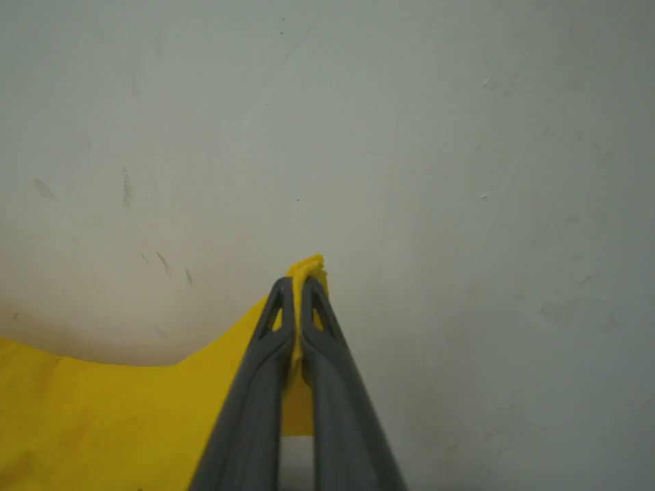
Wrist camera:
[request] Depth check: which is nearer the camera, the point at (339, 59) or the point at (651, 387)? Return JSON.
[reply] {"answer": "point at (339, 59)"}
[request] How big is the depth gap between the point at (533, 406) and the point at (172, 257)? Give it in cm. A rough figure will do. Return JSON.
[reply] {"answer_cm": 5}
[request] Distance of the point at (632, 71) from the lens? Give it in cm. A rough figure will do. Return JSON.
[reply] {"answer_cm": 17}
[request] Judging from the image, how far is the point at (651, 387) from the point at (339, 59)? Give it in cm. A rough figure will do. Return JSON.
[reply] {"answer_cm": 33}
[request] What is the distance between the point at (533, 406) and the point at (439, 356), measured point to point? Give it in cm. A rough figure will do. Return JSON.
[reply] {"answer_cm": 10}
